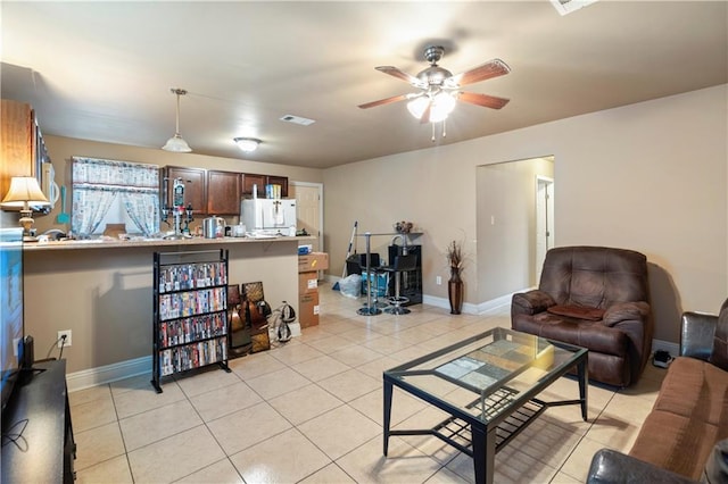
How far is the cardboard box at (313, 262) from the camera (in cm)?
422.5
